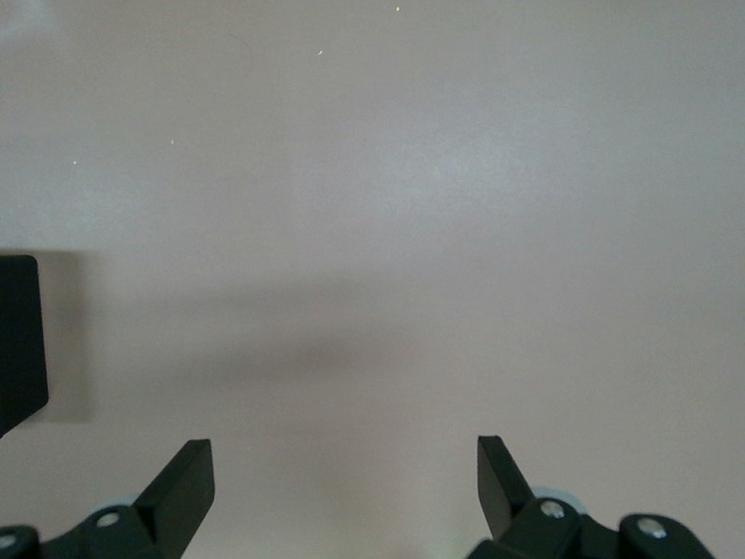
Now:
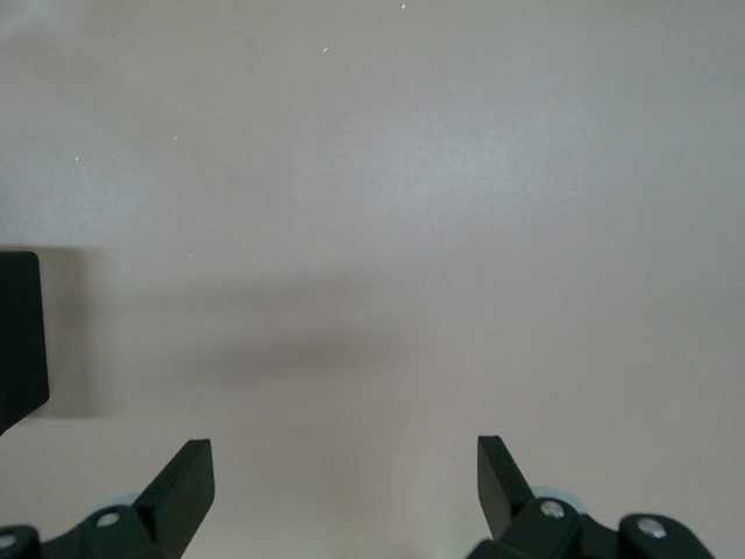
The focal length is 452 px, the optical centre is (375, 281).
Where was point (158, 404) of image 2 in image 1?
[157, 407]
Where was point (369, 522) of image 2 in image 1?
[368, 523]
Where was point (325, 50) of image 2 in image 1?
[320, 53]
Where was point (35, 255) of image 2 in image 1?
[34, 259]
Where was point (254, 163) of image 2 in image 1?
[250, 166]
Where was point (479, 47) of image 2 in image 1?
[473, 48]
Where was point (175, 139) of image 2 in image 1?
[172, 142]
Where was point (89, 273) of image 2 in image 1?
[87, 276]
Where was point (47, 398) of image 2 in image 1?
[46, 402]
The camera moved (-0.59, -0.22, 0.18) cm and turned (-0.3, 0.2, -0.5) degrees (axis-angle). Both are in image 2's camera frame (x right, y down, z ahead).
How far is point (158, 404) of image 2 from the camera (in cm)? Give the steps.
Same point in image 1: (157, 407)
Lens distortion: small
Corrected for the turn = (157, 407) rotated by (0.3, -0.2, 0.5) degrees = (154, 403)
Disparity in x = 154 - 158 = -4 px, too small to triangulate
Depth by eye: about 65.7 cm
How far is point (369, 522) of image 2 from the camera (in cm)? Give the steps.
Same point in image 1: (368, 523)
Lens distortion: small
Corrected for the turn = (368, 523) rotated by (0.3, -0.2, 0.5) degrees = (364, 520)
Disparity in x = 364 - 369 = -5 px, too small to triangulate
Depth by eye: about 68.1 cm
